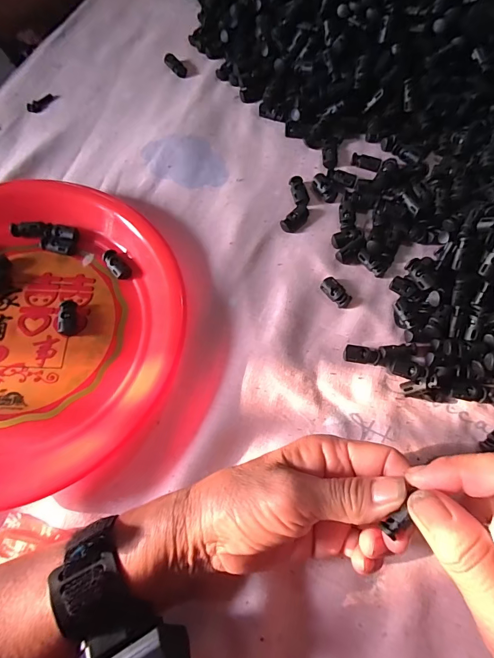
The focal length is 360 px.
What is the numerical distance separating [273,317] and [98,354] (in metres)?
0.142

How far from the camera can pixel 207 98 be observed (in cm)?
38.7

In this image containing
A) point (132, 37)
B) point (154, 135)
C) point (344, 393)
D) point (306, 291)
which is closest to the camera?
point (344, 393)

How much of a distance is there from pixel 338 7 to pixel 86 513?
1.575ft

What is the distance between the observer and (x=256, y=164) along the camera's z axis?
13.99 inches

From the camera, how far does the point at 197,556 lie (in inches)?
7.99

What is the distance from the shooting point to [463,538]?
151mm

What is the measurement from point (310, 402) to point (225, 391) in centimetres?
6.7

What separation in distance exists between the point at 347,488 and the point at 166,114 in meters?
0.378

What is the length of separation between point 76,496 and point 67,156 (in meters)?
0.311

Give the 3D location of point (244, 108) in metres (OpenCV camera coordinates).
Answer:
(-0.002, -0.224, 0.381)

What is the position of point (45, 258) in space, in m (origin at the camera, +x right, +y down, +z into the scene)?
(-0.174, -0.060, 0.324)

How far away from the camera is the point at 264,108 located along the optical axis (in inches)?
14.57

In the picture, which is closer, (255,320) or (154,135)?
(255,320)

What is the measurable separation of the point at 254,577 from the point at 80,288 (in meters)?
0.257

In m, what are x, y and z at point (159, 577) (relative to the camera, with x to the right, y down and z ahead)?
(-0.049, 0.141, 0.203)

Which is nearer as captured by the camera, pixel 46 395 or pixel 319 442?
pixel 319 442

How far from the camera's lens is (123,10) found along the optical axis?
437mm

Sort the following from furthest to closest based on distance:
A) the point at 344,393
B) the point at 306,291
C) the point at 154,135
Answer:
the point at 154,135
the point at 306,291
the point at 344,393

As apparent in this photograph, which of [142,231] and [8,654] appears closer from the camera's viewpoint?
[8,654]

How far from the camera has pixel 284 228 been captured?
32.8 cm

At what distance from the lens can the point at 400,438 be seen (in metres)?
0.266

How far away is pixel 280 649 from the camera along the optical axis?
218 millimetres
